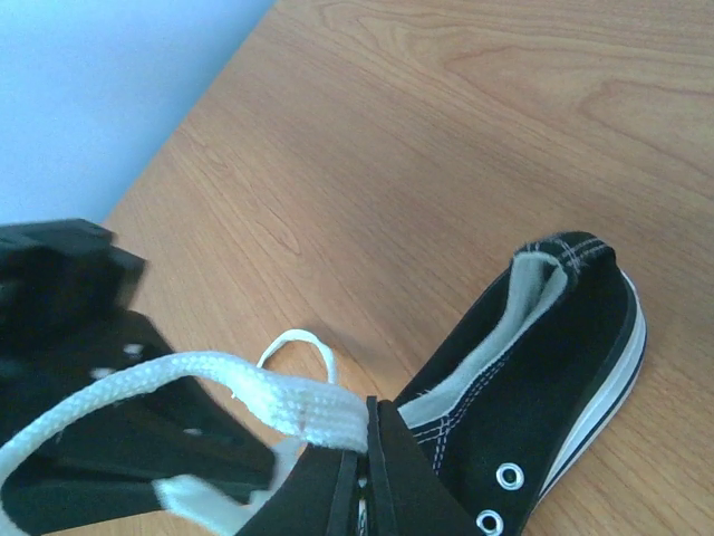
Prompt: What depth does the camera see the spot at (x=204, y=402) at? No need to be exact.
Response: Roughly 6in.

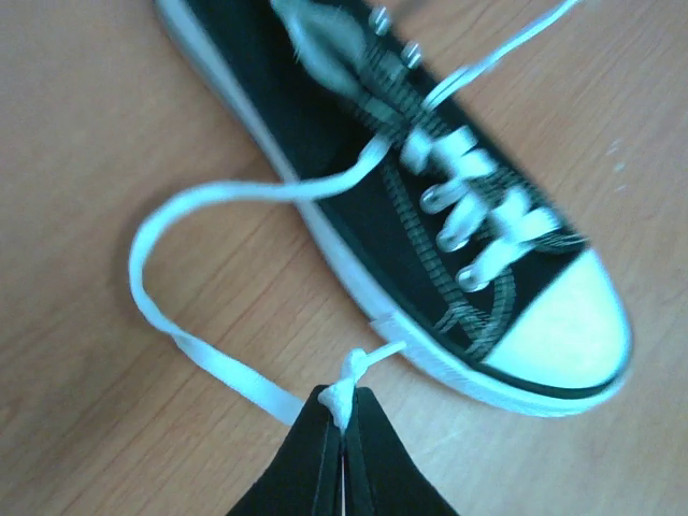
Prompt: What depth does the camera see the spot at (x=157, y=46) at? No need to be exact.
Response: Roughly 6in.

